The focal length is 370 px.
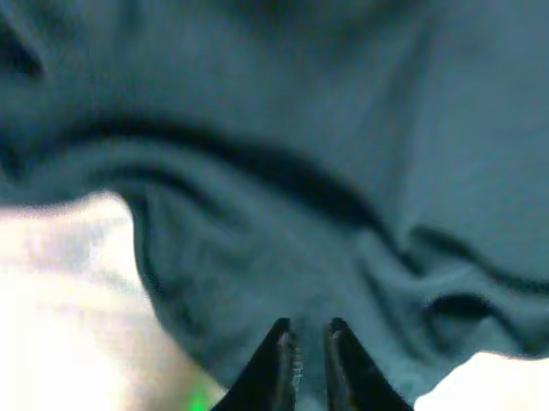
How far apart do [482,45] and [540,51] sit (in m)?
0.034

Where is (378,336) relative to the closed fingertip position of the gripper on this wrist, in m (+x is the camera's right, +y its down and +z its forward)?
(0.061, 0.054, 0.148)

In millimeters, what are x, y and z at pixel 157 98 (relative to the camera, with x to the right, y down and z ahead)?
(-61, -57, 203)

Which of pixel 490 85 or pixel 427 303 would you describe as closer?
pixel 490 85

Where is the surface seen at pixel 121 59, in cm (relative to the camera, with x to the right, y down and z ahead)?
(-7.8, -7.5, 19.8)

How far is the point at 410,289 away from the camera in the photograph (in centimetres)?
23.4

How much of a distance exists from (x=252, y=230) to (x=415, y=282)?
0.362 ft

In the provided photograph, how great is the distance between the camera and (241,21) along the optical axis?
190 millimetres

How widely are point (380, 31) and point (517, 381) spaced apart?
0.865 ft

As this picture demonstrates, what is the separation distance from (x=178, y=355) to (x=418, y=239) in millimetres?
175

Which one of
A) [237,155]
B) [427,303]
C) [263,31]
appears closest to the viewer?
[263,31]

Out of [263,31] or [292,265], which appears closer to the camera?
[263,31]

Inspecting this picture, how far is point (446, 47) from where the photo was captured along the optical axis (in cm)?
19.0

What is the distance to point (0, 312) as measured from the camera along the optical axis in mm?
246

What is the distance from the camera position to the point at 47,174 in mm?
218

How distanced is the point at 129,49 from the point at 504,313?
11.06 inches

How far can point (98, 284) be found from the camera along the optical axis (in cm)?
23.9

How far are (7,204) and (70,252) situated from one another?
0.042m

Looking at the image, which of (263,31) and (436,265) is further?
(436,265)

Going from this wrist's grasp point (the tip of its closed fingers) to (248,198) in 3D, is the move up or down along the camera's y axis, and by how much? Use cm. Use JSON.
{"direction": "up", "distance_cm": 3.8}

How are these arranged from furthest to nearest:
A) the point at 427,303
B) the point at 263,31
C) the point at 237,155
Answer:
the point at 427,303 > the point at 237,155 > the point at 263,31

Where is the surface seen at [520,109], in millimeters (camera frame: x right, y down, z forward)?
(141, -55, 198)

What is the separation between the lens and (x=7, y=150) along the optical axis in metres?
0.215

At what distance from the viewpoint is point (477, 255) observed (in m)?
0.227

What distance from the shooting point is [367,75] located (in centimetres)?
19.6

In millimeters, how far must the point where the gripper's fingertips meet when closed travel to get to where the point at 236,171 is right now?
134

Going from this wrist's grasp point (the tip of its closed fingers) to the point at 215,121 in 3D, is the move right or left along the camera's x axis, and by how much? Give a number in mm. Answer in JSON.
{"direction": "left", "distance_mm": 40}
